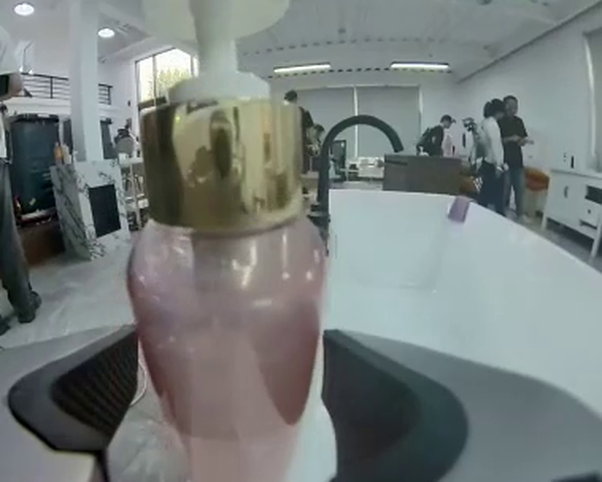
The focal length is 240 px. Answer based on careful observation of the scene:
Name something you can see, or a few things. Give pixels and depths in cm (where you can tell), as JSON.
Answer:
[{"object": "black faucet", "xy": [361, 120], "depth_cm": 60.0}, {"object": "pink bottle", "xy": [231, 291]}]

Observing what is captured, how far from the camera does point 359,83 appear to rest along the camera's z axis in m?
5.425

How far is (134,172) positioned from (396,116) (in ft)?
19.728

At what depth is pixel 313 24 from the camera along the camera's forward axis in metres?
3.116

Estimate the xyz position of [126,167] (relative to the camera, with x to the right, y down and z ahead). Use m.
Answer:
(-1.948, -0.829, 2.157)

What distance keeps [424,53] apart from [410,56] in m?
0.284

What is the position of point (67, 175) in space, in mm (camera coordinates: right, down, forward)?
(-1749, -482, 1222)

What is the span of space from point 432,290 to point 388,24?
163.12 inches

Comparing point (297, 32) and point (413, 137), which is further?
point (413, 137)

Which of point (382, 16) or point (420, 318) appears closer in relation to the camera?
point (420, 318)

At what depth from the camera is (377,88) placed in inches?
216.45

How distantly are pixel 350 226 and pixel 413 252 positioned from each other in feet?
1.191

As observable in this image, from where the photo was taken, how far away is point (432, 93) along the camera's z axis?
532.4 cm

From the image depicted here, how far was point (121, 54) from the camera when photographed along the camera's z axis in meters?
5.062

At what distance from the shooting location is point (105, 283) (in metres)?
1.227

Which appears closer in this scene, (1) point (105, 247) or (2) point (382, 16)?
(1) point (105, 247)

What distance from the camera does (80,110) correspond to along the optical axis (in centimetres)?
139.3

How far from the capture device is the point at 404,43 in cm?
379.1
